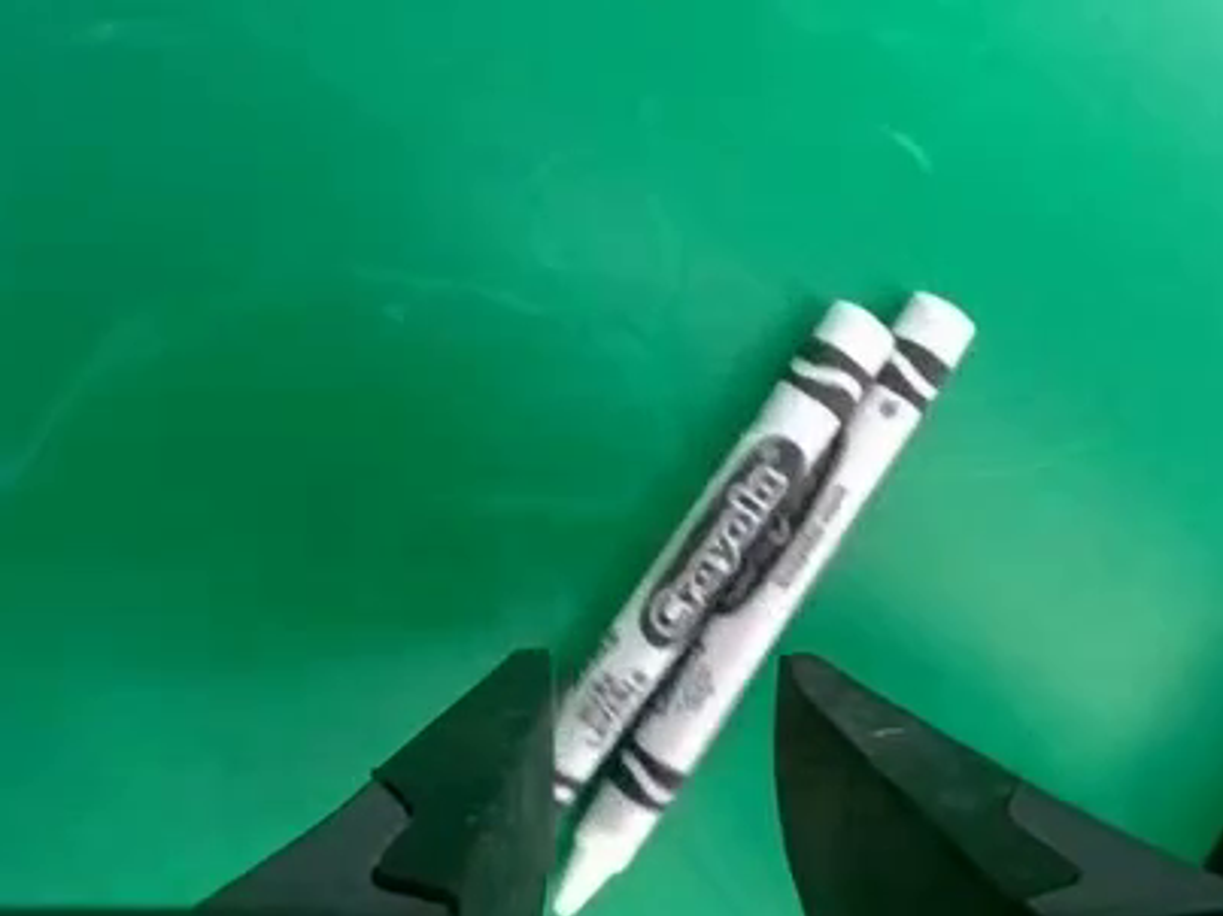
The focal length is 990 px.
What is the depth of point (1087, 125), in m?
0.127
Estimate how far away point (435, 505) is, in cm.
11.7
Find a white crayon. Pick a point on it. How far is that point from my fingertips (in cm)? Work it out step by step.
Where the fingertips would meet: pixel (687, 706), depth ≈ 10.9 cm
White crayon: pixel (675, 732), depth ≈ 12.6 cm
Forward = object depth - fingertip depth = 12.6 - 10.9 = 1.7 cm
Right of the fingertips ≈ 0.0 cm
Down from the fingertips ≈ 0.6 cm
Straight-line distance = sqrt(forward^2 + right^2 + down^2) = sqrt(1.7^2 + 0.0^2 + 0.6^2) = 1.8 cm
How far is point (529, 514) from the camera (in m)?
0.120
